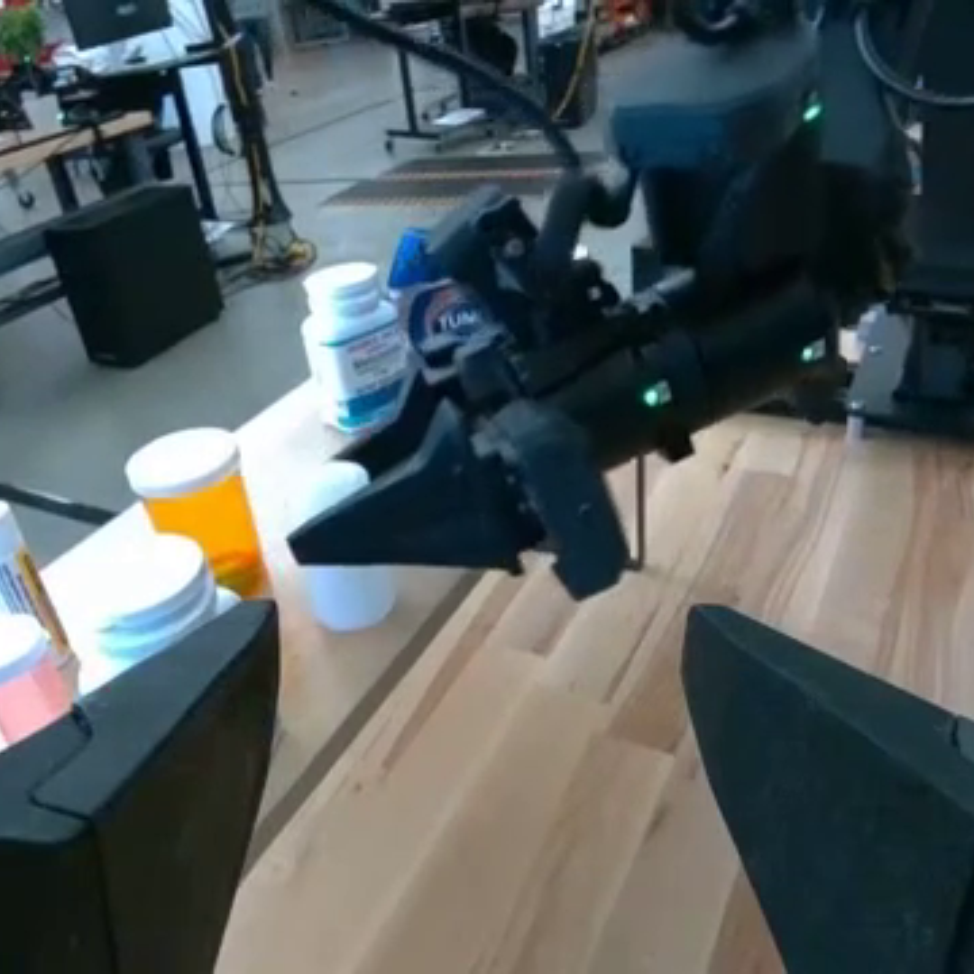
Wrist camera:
If the pink bottle near (9, 658) and the white bottle near (350, 328) were towed in a line straight toward the camera, would the white bottle near (350, 328) be in front?
(a) yes (b) no
Answer: b
When passing the cap near (182, 461) over to the white bottle near (350, 328), does the object travel rightward in the photo?
(a) yes (b) no
Answer: a
Moving straight from the camera at a steady speed, which of the white bottle near (350, 328) or the pink bottle near (9, 658) would be reached sooner?
(a) the pink bottle (b) the white bottle
Answer: a
After a 180-degree roll of the camera about its lens axis, is the white bottle near (350, 328) pictured to the left or right of the cap near (182, 461)?
(a) right (b) left
Answer: b
With the picture turned half a revolution, where would the white jar near (163, 599) lie relative to the gripper, right or left?
(a) right (b) left
Answer: a
